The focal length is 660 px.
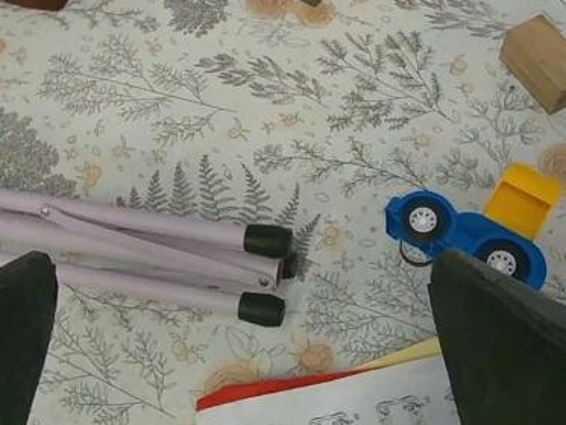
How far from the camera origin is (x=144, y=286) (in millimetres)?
403

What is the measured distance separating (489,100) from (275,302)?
21.9cm

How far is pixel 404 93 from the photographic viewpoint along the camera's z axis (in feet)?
1.587

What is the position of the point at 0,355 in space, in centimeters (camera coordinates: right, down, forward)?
(-5.0, 2.5, 11.4)

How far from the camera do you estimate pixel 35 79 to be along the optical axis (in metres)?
0.525

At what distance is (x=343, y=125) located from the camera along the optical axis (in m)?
0.478

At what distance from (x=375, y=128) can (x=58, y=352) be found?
0.268 meters

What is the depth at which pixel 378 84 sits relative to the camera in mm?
489

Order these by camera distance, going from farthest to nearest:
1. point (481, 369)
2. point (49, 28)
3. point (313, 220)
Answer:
1. point (49, 28)
2. point (313, 220)
3. point (481, 369)

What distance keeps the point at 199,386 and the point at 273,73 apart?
23.8 cm

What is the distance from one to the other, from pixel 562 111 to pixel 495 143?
53mm

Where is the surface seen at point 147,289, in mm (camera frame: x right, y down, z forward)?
(-83, 47, 402)

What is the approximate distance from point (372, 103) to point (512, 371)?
15.35 inches

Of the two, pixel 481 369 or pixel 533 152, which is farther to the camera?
pixel 533 152

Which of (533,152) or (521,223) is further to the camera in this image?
(533,152)

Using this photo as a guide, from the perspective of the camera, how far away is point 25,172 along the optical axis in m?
0.489

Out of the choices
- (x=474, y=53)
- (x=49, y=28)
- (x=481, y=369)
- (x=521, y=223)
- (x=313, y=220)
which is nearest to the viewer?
(x=481, y=369)

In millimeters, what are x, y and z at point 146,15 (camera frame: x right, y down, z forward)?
(-115, -165, 540)

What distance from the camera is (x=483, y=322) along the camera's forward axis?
12.1 cm

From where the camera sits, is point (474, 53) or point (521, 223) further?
point (474, 53)

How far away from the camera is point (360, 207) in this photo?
1.478 ft

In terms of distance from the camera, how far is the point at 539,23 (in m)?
0.460

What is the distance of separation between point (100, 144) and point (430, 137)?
24.4 cm
